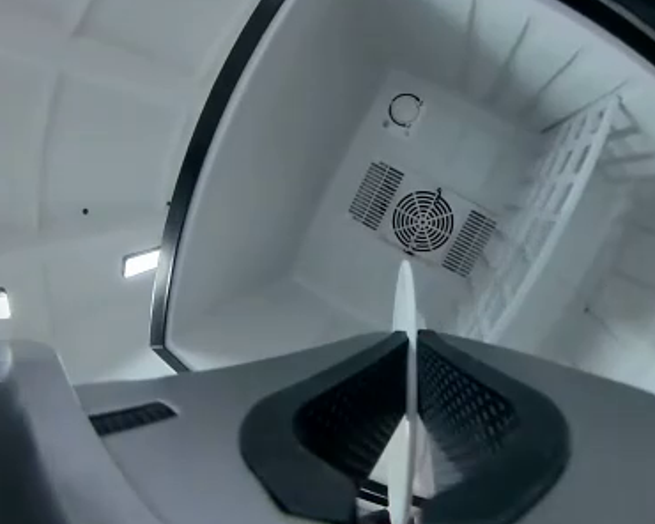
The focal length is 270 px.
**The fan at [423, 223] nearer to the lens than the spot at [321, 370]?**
No

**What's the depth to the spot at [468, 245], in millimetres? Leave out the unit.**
322

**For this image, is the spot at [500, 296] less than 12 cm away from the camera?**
No

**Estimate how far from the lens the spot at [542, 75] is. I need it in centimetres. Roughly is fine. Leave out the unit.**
13

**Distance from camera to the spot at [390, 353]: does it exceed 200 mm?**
No

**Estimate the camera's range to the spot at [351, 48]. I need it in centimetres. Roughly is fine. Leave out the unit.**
21

